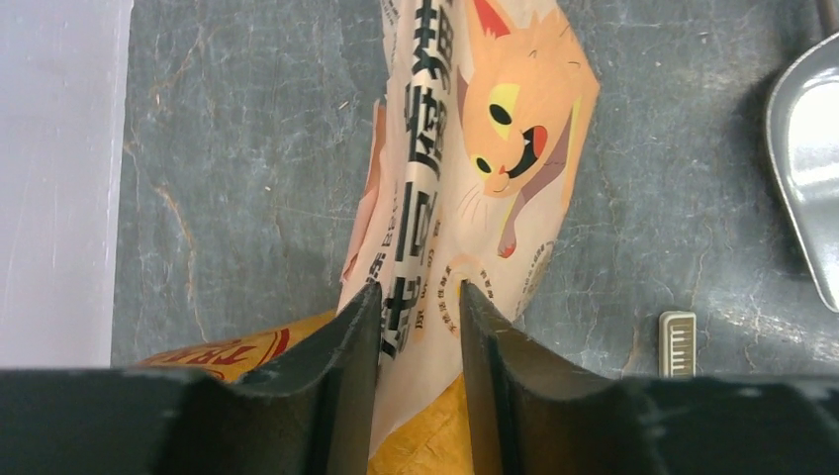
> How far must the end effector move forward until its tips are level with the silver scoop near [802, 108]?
about 12.4 cm
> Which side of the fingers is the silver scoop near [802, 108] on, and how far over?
right 21.1 cm
